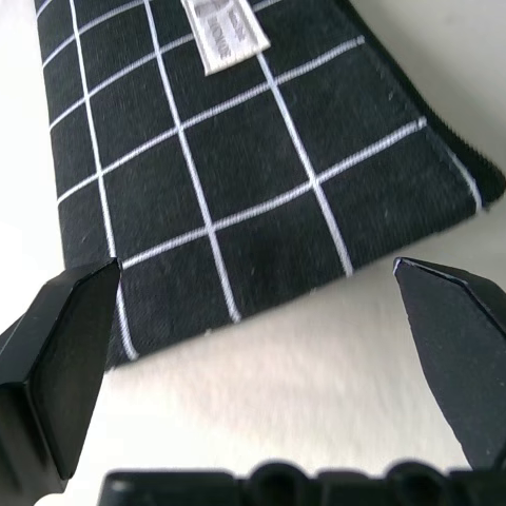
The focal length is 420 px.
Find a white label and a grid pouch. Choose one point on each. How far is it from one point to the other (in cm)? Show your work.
White label: at (230, 36), depth ≈ 14.8 cm
Grid pouch: at (239, 189), depth ≈ 12.9 cm
Gap across the image ≈ 5.9 cm
Depth gap = 14.8 - 12.9 = 1.9 cm
Straight-line distance = √(gap across the image² + depth gap²) = √(5.9² + 1.9²) = 6.2 cm
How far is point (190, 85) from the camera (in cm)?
14.8
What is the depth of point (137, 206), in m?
0.141
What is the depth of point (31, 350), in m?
0.063
